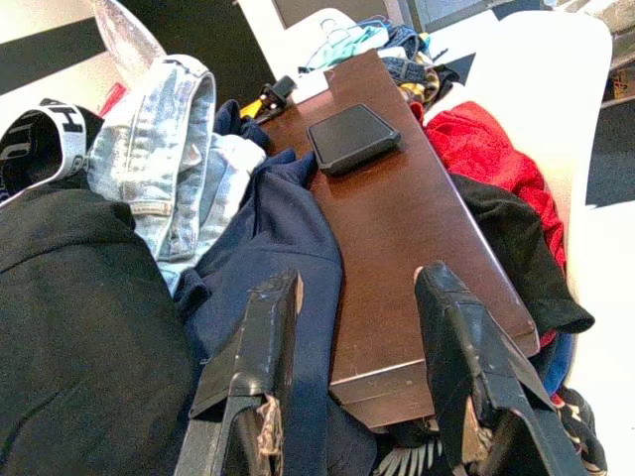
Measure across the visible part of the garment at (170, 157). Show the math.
Real size ≈ 12.6 cm
Opposite edges: (124, 97), (224, 226)
Apparent size = √((224 − 124)² + (226 − 97)²) = 163 px
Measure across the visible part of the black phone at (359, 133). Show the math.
Real size ≈ 7.1 cm
Opposite edges: (315, 155), (385, 121)
Apparent size = √((385 − 315)² + (155 − 121)²) = 78 px
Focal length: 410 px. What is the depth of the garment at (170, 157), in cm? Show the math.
Depth = focal length × real size ÷ apparent size = 410 × 12.6 ÷ 163 = 31.7 cm
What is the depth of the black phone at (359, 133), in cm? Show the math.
Depth = focal length × real size ÷ apparent size = 410 × 7.1 ÷ 78 = 37.3 cm
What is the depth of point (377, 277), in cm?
22.6
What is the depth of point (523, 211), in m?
0.314
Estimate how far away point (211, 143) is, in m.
0.350
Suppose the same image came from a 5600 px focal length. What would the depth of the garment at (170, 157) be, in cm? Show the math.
Depth = focal length × real size ÷ apparent size = 5600 × 12.6 ÷ 163 = 432.9 cm
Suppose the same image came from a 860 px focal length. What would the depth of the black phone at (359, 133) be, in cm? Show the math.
Depth = focal length × real size ÷ apparent size = 860 × 7.1 ÷ 78 = 78.3 cm
